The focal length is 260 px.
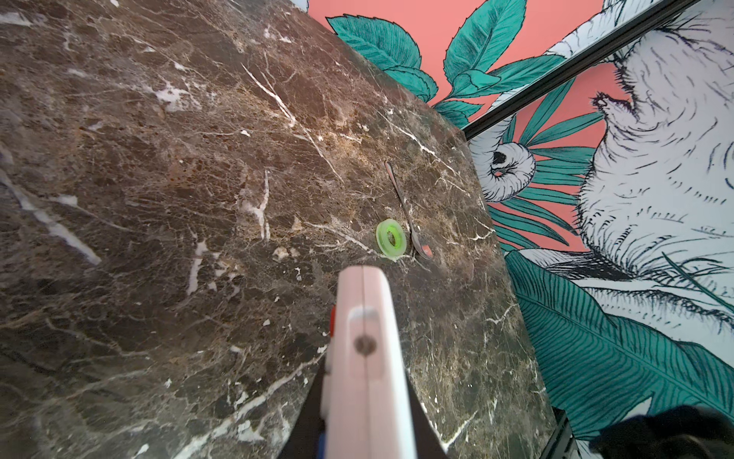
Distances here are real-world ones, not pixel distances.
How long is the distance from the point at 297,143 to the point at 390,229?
0.164 meters

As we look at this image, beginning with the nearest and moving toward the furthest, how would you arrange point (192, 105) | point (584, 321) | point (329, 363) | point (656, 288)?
point (329, 363) → point (192, 105) → point (656, 288) → point (584, 321)

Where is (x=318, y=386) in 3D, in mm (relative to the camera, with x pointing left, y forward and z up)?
(12, 77, -46)

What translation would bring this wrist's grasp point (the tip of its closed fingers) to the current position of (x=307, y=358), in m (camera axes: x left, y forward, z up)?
(0.046, 0.141, -0.066)

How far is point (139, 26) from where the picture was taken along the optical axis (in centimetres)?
22.8

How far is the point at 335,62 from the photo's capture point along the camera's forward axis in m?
0.424

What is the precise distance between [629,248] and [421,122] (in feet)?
1.685

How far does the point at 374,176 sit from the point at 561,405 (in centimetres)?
68.8

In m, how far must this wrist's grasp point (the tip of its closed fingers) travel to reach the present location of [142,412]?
0.155

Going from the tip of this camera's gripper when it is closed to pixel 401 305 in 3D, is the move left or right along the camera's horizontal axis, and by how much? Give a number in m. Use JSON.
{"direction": "right", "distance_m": 0.057}

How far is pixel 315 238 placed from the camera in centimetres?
28.3

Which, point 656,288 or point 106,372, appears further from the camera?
point 656,288

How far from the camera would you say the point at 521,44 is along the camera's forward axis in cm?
58.9

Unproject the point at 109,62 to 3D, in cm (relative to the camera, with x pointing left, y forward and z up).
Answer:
(19.8, 20.3, 11.8)

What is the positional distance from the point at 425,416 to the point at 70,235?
0.220 m

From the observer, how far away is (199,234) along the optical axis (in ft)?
0.681

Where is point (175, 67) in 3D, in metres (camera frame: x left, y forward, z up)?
(0.170, 0.239, 0.133)

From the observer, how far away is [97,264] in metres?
0.163

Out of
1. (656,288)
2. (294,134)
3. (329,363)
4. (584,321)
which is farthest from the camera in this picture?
(584,321)

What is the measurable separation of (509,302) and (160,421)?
63.9 centimetres

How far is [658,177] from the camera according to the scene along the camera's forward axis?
532mm

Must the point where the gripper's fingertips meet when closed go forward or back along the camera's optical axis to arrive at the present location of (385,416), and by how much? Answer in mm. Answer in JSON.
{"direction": "back", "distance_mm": 44}

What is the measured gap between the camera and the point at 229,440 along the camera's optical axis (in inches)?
7.03

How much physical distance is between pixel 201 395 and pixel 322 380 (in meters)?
0.153

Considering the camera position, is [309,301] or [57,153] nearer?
[57,153]

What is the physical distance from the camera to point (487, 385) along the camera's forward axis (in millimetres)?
420

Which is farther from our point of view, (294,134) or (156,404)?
(294,134)
